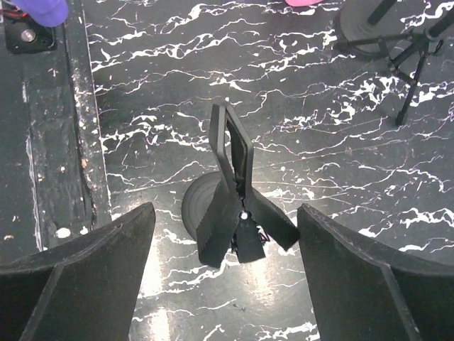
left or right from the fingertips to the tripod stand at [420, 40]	right
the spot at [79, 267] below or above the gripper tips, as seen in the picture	below
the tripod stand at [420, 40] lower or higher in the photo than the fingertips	higher
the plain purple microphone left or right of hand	left
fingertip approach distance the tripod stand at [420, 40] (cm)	30
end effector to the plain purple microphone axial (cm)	12
